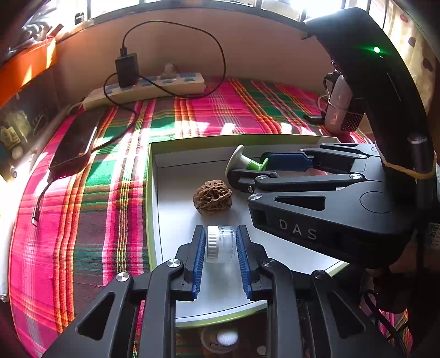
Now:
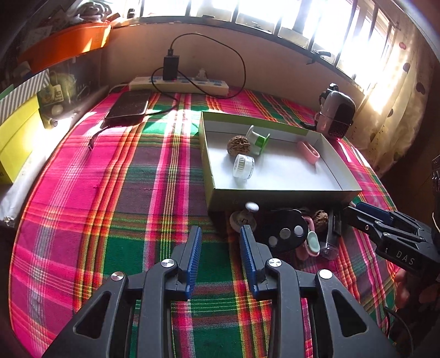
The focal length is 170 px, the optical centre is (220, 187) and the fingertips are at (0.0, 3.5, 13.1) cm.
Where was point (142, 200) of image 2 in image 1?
[94, 301]
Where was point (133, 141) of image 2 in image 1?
[76, 203]
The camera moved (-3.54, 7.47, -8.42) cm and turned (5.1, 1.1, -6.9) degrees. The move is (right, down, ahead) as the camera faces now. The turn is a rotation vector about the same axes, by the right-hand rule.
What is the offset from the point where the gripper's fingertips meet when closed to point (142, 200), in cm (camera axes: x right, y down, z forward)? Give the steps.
Match in image 1: (94, 301)
Lens distortion: too large to triangulate
Depth by eye ≈ 15.9 cm
Right of the camera ≈ -7.9 cm
Down from the camera ≈ 1.3 cm
Offset = (right, down, depth) - fingertips = (-7.9, 1.3, 15.9) - (0.0, 3.5, 13.1) = (-7.9, -2.2, 2.8) cm
Between the fingers? no
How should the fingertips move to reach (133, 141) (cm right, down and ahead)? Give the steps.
Match in image 1: (76, 203)
Lens distortion: too large to triangulate
Depth by eye ≈ 21.3 cm
Right of the camera ≈ -12.3 cm
Down from the camera ≈ -6.5 cm
Offset = (right, down, depth) - fingertips = (-12.3, -6.5, 21.3) - (0.0, 3.5, 13.1) = (-12.3, -10.0, 8.2) cm
Between the fingers? no
